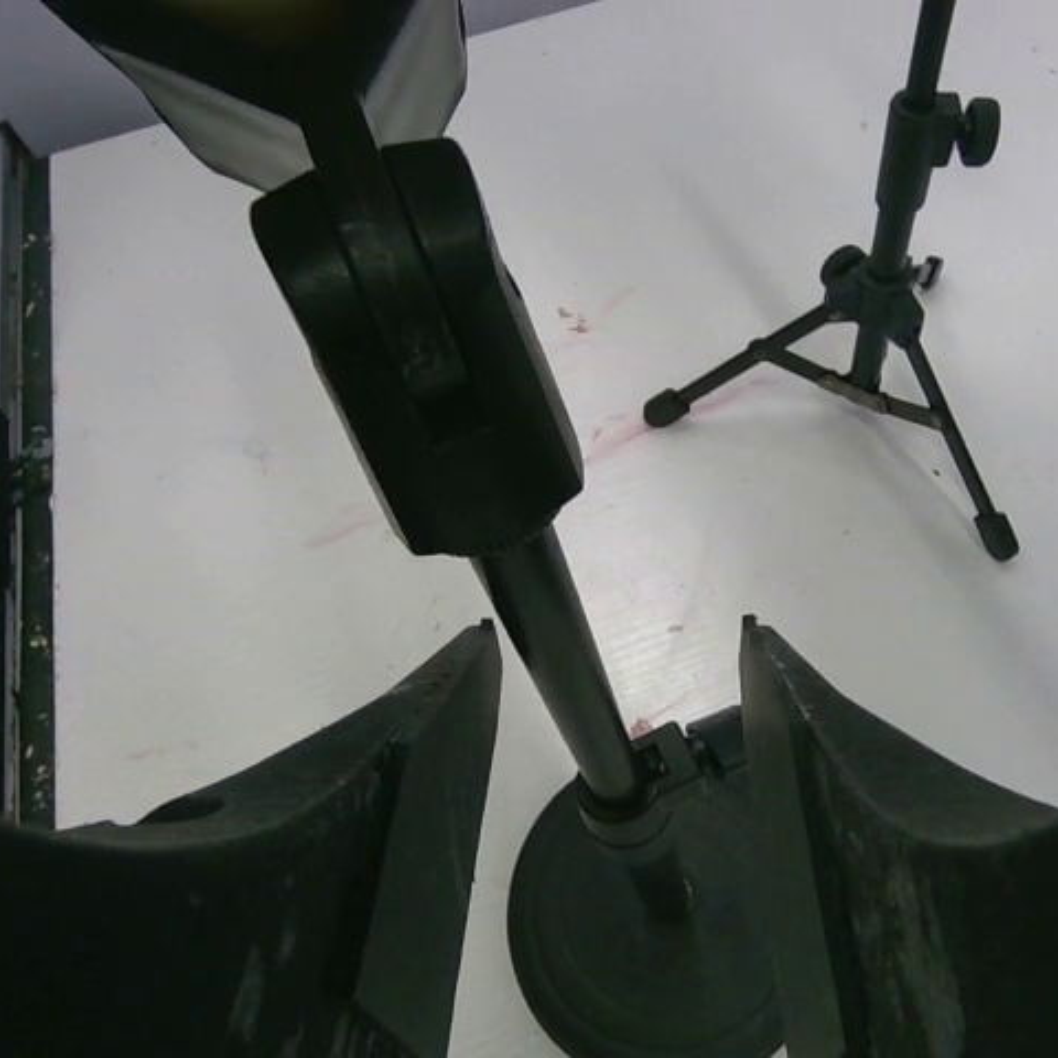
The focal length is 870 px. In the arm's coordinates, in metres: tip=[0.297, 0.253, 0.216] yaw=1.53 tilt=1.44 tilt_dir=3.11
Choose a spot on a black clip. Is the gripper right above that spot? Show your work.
Black clip: at (417, 375)
Where the gripper would land: (662, 866)
Gap right in the picture ~ -0.022 m
Gap up in the picture ~ 0.015 m
Picture right, in the arm's axes = (cos(yaw), sin(yaw)) = (cos(1.53), sin(1.53)) = (0.041, 0.999)
Picture up, in the arm's axes = (-sin(yaw), cos(yaw)) = (-0.999, 0.041)
Move = gap right * picture right + gap up * picture up = -0.022 * (0.041, 0.999) + 0.015 * (-0.999, 0.041) = (-0.016, -0.021) m
New position = tip + move = (0.297, 0.253) + (-0.016, -0.021) = (0.281, 0.232) m
Distance to move = sqrt((-0.016)**2 + (-0.021)**2) = 0.026 m
Lined up (within 0.02 m)? 0.026 >= 0.02, so no
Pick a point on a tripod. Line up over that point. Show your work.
Tripod: at (900, 210)
Where the gripper would land: (662, 866)
Gap right in the picture ~ 0.095 m
Gap up in the picture ~ 0.207 m
Picture right, in the arm's axes = (cos(yaw), sin(yaw)) = (cos(1.53), sin(1.53)) = (0.041, 0.999)
Picture up, in the arm's axes = (-sin(yaw), cos(yaw)) = (-0.999, 0.041)
Move = gap right * picture right + gap up * picture up = 0.095 * (0.041, 0.999) + 0.207 * (-0.999, 0.041) = (-0.203, 0.103) m
New position = tip + move = (0.297, 0.253) + (-0.203, 0.103) = (0.094, 0.356) m
Distance to move = sqrt((-0.203)**2 + 0.103**2) = 0.228 m
Already lined up (within 0.02 m)? 0.228 >= 0.02, so no
